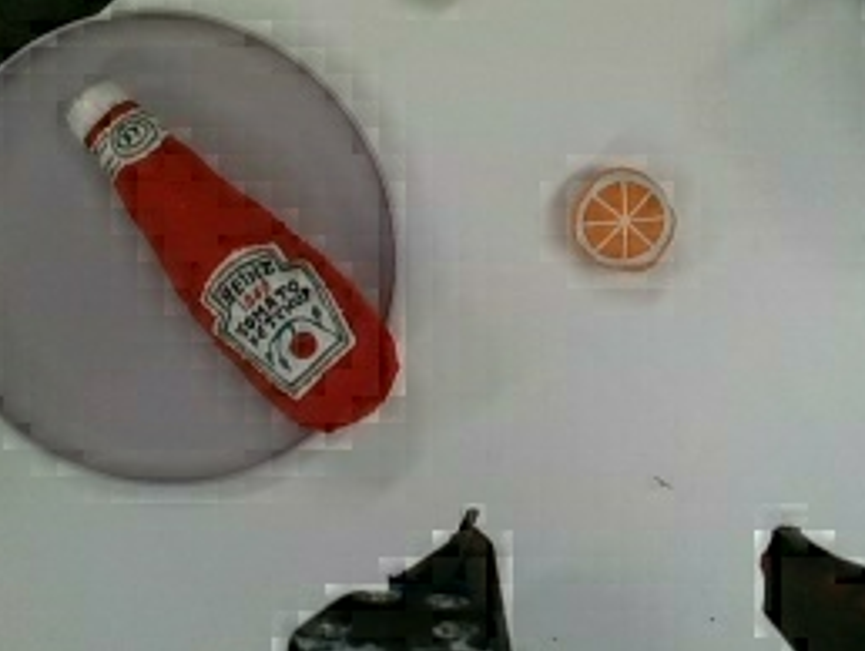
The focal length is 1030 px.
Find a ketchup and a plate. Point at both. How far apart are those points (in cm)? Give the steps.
Ketchup: at (239, 286), depth ≈ 48.0 cm
Plate: at (41, 327), depth ≈ 52.4 cm
Offset in the image plane ≈ 10.9 cm
Depth offset = 52.4 - 48.0 = 4.4 cm
Total distance = sqrt(offset in the image plane^2 + depth offset^2) = sqrt(10.9^2 + 4.4^2) = 11.8 cm
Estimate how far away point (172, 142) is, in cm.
50.5
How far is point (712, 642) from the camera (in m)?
0.552
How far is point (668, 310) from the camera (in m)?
0.557
